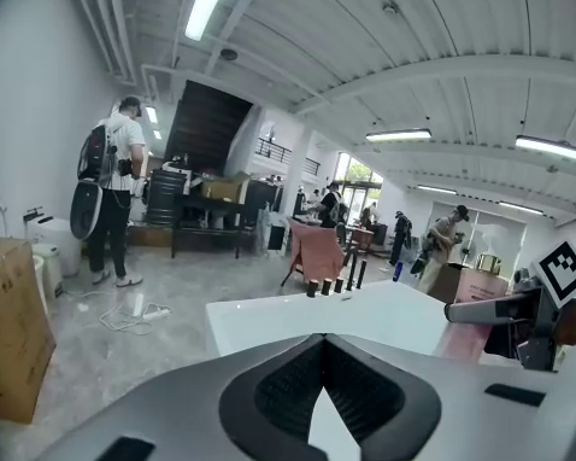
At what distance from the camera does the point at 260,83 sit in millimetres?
2743

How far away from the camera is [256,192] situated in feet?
11.74

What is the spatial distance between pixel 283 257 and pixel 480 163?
14.930ft

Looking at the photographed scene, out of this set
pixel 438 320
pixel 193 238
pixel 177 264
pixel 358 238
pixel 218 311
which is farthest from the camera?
pixel 358 238

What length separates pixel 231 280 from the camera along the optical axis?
7.005ft

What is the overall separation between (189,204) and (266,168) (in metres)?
7.53

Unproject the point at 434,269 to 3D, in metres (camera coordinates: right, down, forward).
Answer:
(2.096, 0.557, 2.064)

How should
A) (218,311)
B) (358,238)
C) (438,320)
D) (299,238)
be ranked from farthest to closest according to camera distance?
1. (358,238)
2. (299,238)
3. (438,320)
4. (218,311)

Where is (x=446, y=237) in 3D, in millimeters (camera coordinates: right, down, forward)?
(2253, 68, 2007)

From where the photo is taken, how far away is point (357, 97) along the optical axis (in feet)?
7.90

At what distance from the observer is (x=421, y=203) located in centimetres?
488.3

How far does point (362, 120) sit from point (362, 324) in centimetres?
349.3

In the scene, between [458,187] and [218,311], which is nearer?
[218,311]

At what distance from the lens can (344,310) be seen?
99.2 cm

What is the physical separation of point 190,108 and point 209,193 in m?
1.95

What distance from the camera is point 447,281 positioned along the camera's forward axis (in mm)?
1909

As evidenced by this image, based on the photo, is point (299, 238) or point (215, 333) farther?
point (299, 238)

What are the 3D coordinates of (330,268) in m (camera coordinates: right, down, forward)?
(0.455, 0.411, 1.888)

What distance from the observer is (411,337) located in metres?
1.09

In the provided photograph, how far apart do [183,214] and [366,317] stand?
328.5 cm

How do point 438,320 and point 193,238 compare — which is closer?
point 438,320

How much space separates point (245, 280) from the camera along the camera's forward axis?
2.21 m

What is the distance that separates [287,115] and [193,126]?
205.1 centimetres
